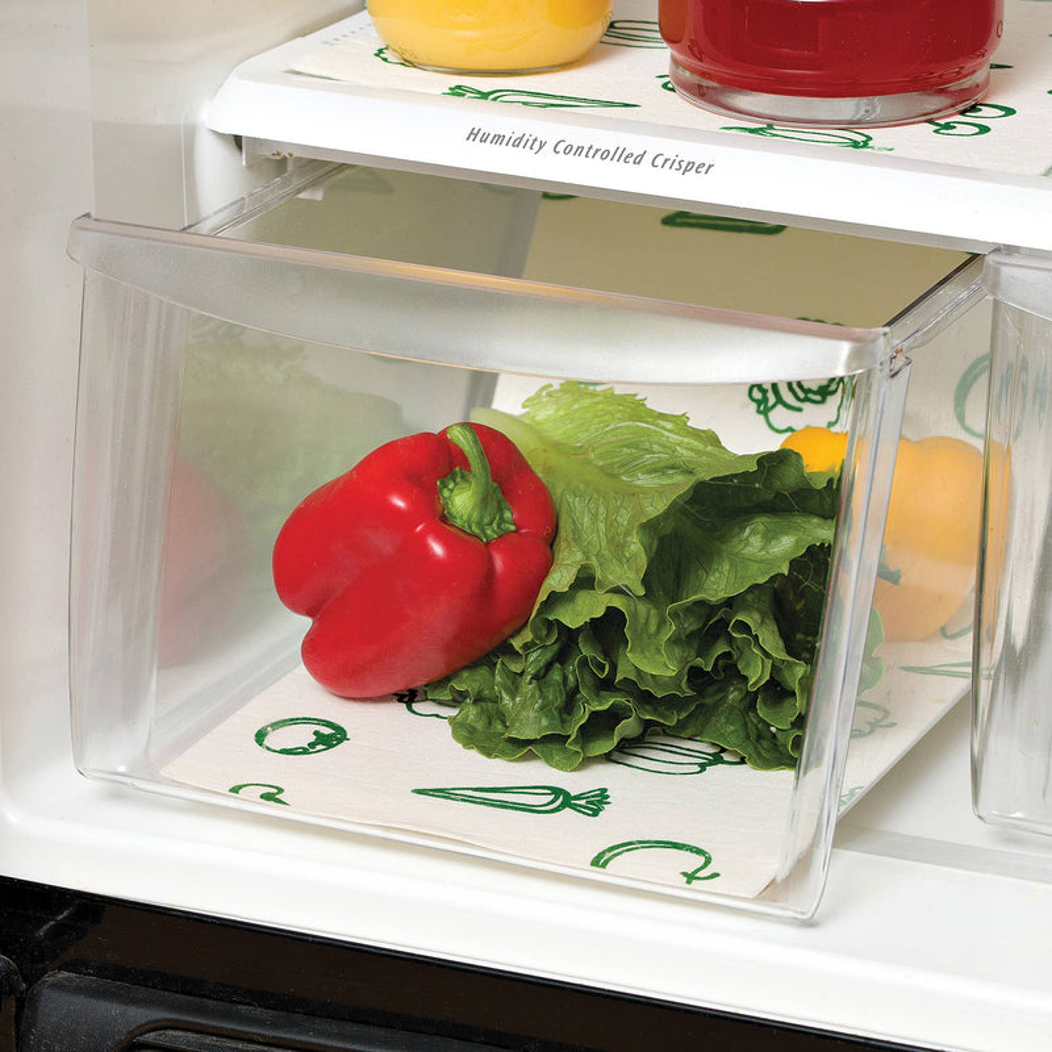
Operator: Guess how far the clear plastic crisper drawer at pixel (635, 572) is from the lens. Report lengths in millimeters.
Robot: It's roughly 904 millimeters from the lens.
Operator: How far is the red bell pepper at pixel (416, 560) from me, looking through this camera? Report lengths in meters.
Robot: The camera is 0.94 meters from the red bell pepper at pixel (416, 560).
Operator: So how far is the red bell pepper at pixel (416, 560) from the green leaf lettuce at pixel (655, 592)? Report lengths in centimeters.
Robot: Around 10 centimeters, point to point.
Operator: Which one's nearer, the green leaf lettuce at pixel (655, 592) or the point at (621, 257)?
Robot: The green leaf lettuce at pixel (655, 592) is closer.
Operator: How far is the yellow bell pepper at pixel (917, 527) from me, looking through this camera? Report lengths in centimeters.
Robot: I'd estimate 85 centimeters.
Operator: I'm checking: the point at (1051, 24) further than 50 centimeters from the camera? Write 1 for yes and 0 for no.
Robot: 1
